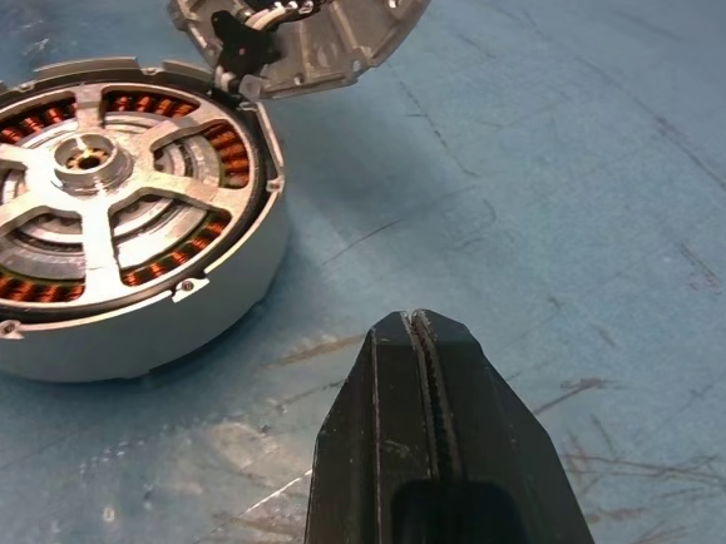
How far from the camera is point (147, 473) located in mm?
113

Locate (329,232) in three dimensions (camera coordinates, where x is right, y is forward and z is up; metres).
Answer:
(-0.011, 0.158, 0.013)

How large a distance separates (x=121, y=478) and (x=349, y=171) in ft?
0.39

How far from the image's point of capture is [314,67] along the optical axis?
0.436 feet

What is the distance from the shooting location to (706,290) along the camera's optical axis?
0.16 metres

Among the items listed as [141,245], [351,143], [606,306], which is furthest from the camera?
[351,143]

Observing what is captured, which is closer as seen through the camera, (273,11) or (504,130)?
(273,11)

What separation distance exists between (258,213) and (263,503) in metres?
0.07

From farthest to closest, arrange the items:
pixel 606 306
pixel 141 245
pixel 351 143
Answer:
1. pixel 351 143
2. pixel 606 306
3. pixel 141 245

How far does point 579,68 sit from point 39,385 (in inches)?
9.53

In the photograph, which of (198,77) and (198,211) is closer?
(198,211)

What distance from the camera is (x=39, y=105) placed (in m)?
0.14

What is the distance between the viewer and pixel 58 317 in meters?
0.10

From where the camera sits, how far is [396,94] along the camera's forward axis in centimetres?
20.5

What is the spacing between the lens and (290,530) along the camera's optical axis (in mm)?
108

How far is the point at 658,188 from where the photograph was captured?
0.608 feet

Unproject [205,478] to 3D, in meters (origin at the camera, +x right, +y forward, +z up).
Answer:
(-0.036, 0.113, -0.048)

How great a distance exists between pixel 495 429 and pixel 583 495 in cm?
6.9

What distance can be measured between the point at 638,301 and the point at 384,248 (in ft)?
0.26

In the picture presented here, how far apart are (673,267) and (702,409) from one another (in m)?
0.05

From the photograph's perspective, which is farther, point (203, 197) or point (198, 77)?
point (198, 77)

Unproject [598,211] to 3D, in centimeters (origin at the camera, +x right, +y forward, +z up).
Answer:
(8.2, 17.4, 2.1)

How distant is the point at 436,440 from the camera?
0.07 meters
